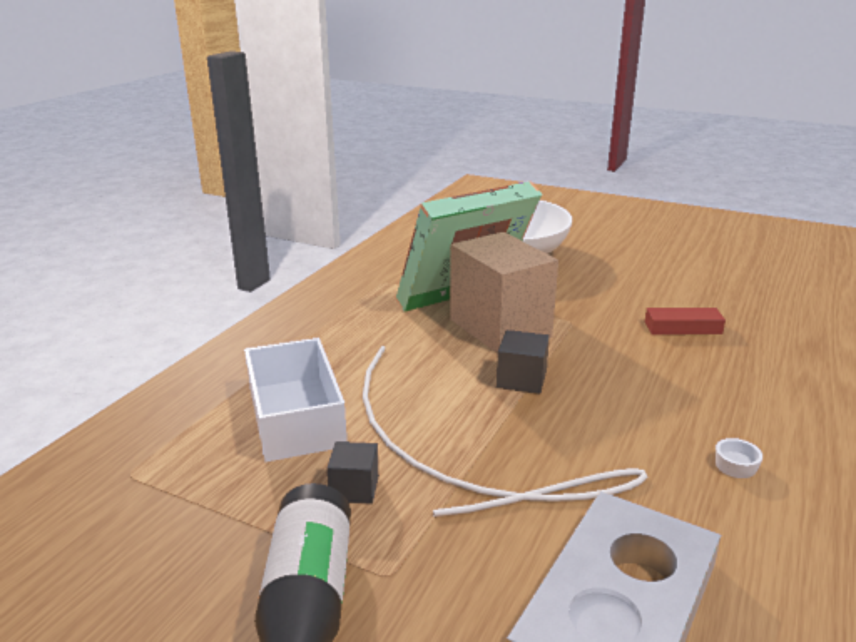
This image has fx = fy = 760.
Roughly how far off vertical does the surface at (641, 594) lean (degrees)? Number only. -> 89
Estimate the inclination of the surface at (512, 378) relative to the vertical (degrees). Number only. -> 0
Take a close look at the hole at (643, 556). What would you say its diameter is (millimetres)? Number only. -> 39
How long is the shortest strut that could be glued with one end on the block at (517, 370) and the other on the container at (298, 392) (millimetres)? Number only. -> 142
